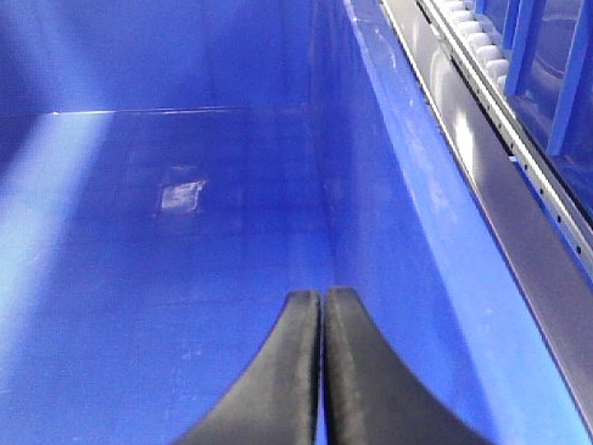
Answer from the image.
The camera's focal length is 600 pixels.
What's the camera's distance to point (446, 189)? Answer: 17.7 cm
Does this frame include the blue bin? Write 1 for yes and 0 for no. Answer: 1
